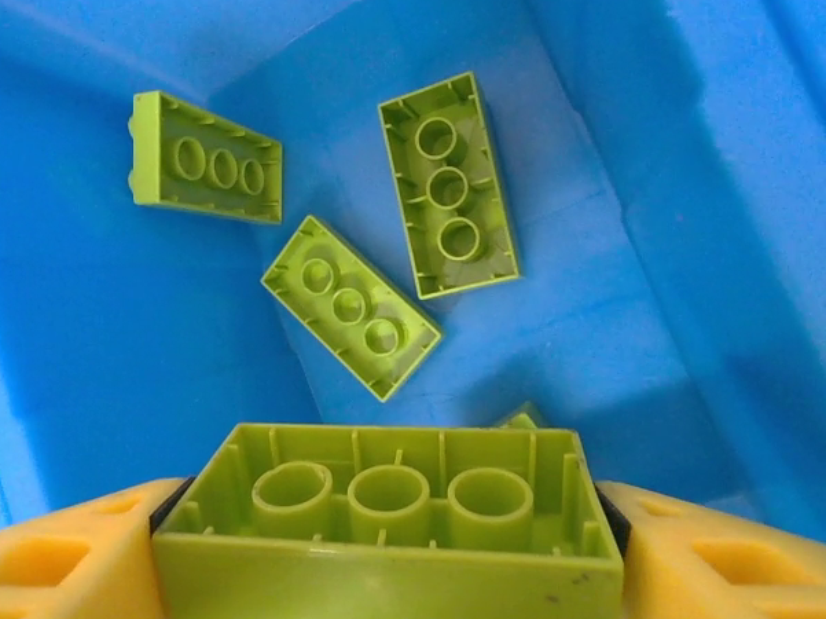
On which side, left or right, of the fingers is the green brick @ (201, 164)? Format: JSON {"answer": "left"}
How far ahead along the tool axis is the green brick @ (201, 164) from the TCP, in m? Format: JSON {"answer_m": 0.101}
